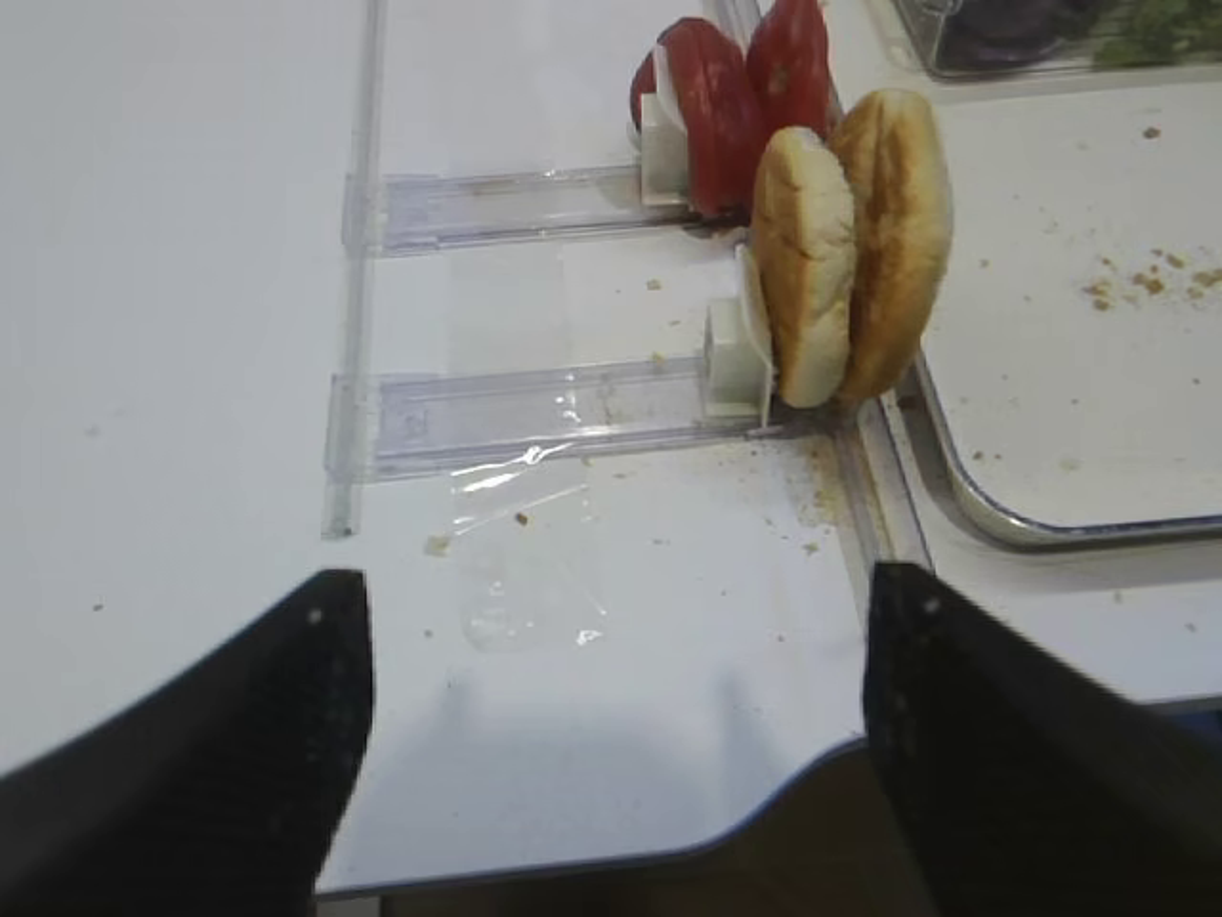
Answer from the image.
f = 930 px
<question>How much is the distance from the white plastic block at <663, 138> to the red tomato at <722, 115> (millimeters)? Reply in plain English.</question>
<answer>Best guess: 24 millimeters.</answer>
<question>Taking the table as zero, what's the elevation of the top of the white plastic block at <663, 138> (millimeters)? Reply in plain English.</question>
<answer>Its top is 53 millimeters up.</answer>
